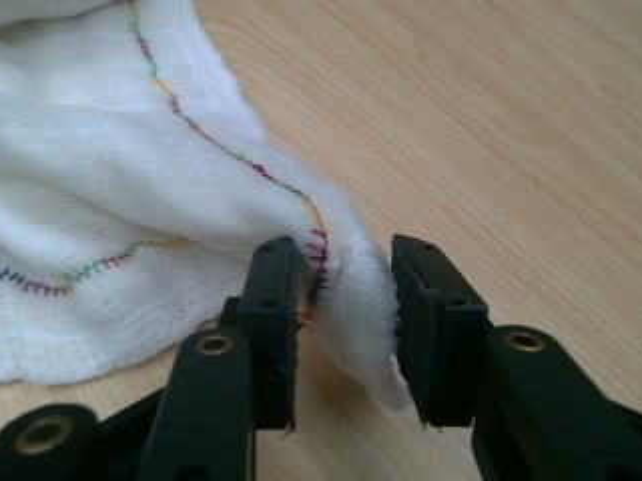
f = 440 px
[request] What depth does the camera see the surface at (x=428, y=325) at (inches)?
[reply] 3.0 inches.
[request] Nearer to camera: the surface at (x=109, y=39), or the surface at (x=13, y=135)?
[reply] The surface at (x=13, y=135).
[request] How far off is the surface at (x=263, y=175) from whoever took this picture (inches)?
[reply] 4.3 inches.
